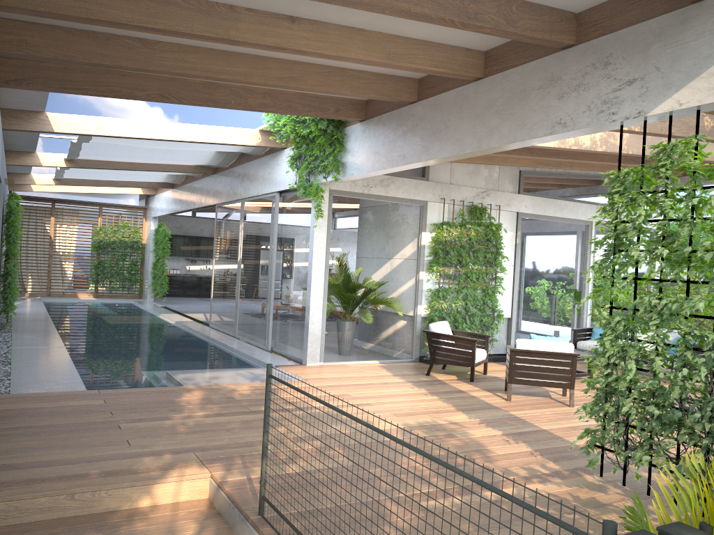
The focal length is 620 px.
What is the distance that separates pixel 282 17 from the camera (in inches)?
196

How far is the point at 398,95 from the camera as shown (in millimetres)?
6848

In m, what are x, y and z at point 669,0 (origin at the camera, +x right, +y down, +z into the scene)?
(2.17, -1.86, 4.30)

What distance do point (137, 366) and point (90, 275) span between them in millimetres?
12597

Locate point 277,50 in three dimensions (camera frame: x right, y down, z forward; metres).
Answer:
(-0.65, -1.78, 5.07)

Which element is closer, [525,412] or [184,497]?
[184,497]

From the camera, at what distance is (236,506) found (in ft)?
12.9

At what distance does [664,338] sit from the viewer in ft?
13.9

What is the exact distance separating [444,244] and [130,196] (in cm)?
1402

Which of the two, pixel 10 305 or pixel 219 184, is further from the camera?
pixel 219 184

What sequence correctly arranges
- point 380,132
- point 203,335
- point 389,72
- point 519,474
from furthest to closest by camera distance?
point 203,335 > point 380,132 > point 389,72 > point 519,474

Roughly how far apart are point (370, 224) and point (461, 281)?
185 centimetres

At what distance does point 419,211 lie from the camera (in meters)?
10.1

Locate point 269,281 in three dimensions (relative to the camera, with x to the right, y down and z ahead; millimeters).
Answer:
(-1515, 235, 10703)

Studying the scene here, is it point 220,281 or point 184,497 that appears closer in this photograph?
point 184,497

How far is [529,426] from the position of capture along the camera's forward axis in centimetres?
625

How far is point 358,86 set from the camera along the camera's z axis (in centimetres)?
661

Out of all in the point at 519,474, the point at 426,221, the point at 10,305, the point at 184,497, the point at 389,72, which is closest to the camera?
the point at 184,497

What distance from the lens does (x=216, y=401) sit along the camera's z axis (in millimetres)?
6566

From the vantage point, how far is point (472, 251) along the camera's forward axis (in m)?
10.5

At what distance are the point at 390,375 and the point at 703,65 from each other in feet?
18.9

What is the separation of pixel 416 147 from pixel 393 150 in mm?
486

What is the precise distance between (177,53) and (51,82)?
5.05ft
